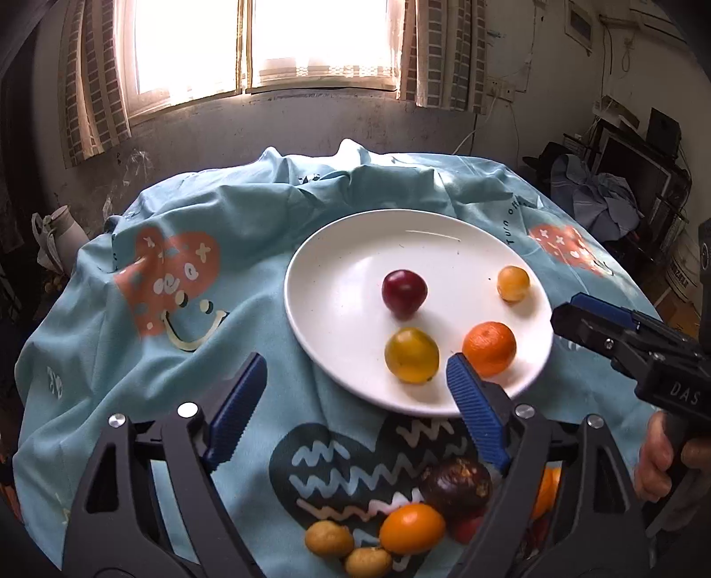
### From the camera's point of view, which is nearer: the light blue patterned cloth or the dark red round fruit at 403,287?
That would be the dark red round fruit.

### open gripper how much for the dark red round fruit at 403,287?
1.5 in wide.

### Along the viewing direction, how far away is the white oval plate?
9.3 in.

